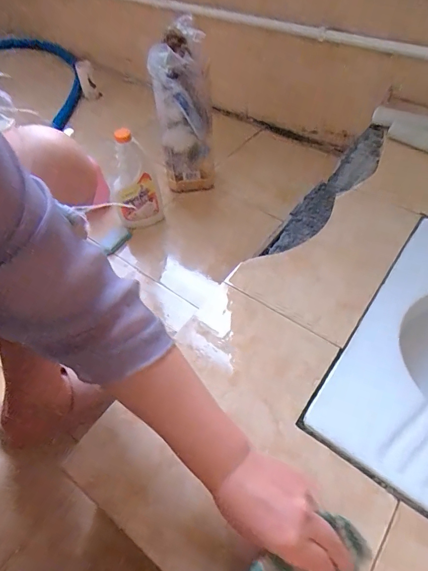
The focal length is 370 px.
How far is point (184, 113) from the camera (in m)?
0.78
